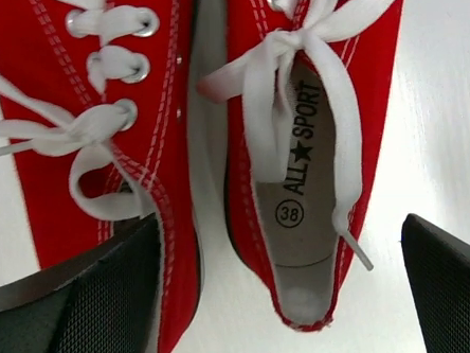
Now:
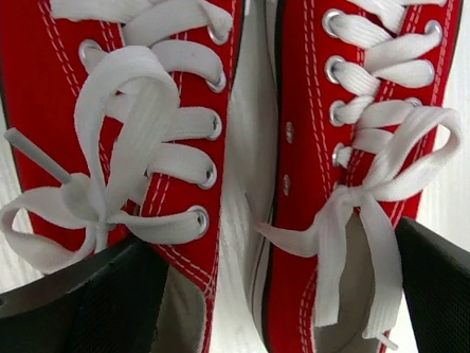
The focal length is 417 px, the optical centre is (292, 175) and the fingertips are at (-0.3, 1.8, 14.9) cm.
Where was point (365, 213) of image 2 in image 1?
[311, 57]
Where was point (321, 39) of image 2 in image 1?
out of view
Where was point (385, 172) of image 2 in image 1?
[325, 3]
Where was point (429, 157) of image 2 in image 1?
out of view
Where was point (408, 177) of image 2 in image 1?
[353, 10]
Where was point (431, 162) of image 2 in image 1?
out of view
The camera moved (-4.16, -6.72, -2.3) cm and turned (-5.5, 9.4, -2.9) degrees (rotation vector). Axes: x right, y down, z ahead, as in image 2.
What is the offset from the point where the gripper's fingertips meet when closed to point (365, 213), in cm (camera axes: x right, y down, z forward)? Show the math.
Same point in image 1: (311, 57)
Lens distortion: small
Corrected for the turn = (311, 57) rotated by (5.5, -9.4, 2.9) degrees = (249, 11)
Parallax in y = 11 − 213 = -202 px
Pixels from centre = 11 − 175 = -164 px
Depth = (focal length × move down − pixels from centre × move ahead) / parallax = (417 × (-6.72) − (-164) × (-2.3)) / (-202) = (-2802.24 − 377.2) / (-202) = -3179.44 / (-202) = 15.7 cm
Right of the camera = (x − centre x) × depth / focal length = (365 − 292) × 15.7 / 417 = 2.7 cm
Down from the camera = (y − centre y) × depth / focal length = (213 − 175) × 15.7 / 417 = 1.4 cm
Offset = (right, down, depth) − fingertips = (2.7, 1.4, 15.7) − (-0.3, 1.8, 14.9) = (3.0, -0.4, 0.8) cm
If I closed now, would that point be between the fingertips? maybe
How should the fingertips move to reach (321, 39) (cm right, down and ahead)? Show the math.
Same point in image 1: out of view, so can't triangulate
Depth ≈ 14.5 cm
Right of the camera = (x − centre x) × depth / focal length = (321 − 292) × 14.5 / 417 = 1.0 cm
Down from the camera = (y − centre y) × depth / focal length = (39 − 175) × 14.5 / 417 = -4.7 cm
Offset = (right, down, depth) − fingertips = (1.0, -4.7, 14.5) − (-0.3, 1.8, 14.9) = (1.3, -6.5, -0.4) cm
If I closed now, would that point be between the fingertips? no
